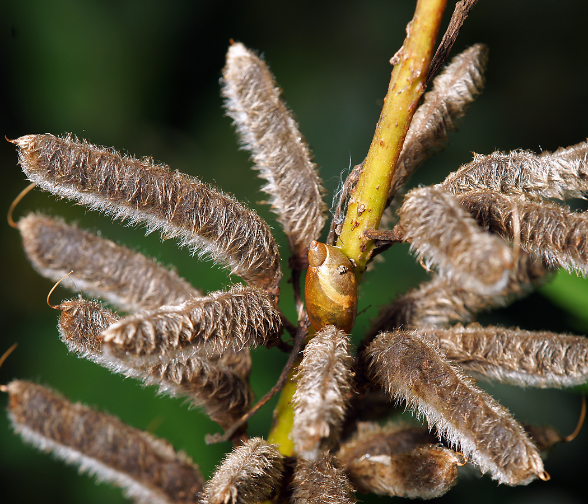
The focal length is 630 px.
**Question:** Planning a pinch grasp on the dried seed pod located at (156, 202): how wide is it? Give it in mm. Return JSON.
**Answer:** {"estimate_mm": 8}

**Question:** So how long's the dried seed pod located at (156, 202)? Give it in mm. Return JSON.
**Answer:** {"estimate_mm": 40}

